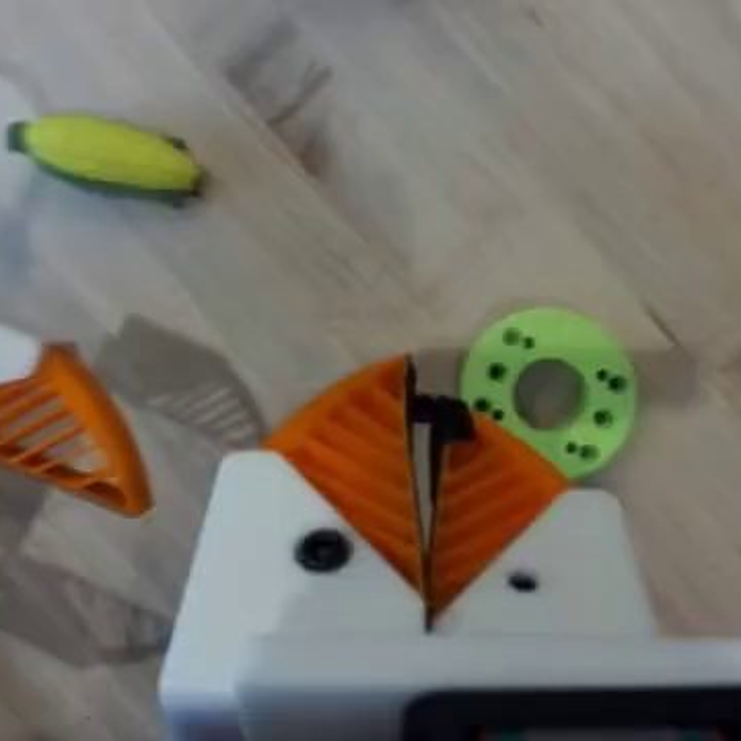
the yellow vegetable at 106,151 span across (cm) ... 3.6
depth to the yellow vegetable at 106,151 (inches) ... 14.5
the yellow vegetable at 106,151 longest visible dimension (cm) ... 9.6
